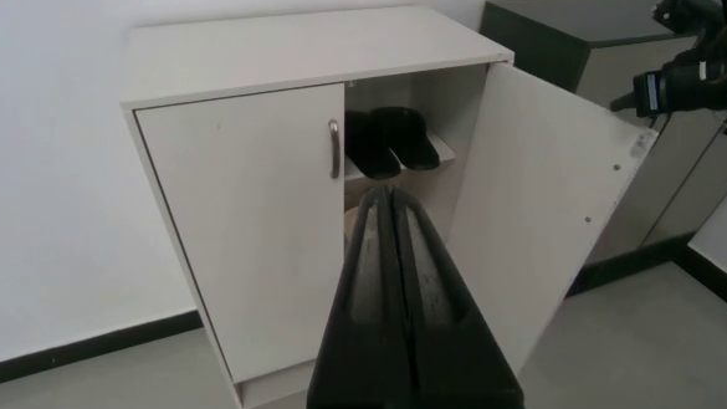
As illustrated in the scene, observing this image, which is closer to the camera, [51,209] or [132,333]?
[51,209]

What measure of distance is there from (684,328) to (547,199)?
112.2 cm

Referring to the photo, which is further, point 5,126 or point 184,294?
point 184,294

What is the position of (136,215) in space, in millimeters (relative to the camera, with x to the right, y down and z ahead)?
(-504, 25, 885)

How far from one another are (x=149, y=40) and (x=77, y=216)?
0.433 metres

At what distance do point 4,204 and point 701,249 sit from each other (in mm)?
2125

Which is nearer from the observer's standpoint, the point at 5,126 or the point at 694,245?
the point at 5,126

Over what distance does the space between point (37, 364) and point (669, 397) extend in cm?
177.8

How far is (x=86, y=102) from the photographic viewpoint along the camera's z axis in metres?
0.716

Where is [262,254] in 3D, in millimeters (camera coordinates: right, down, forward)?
(-179, 89, 714)

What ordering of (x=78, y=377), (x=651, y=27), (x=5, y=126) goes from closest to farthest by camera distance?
1. (x=5, y=126)
2. (x=651, y=27)
3. (x=78, y=377)

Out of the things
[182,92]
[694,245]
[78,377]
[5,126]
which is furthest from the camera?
[694,245]

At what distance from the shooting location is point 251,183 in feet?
2.001

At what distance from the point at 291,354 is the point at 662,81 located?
0.875 meters

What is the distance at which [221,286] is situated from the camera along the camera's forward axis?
2.372 ft

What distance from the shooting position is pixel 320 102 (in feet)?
1.887

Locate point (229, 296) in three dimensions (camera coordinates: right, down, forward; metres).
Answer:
(-0.252, 0.173, 0.750)

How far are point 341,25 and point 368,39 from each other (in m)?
0.081

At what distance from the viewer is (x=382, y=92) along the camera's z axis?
0.933 meters

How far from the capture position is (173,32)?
67.2cm

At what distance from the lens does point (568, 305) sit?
1.368 metres

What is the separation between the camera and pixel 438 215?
94.9 centimetres

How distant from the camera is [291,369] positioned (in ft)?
3.660
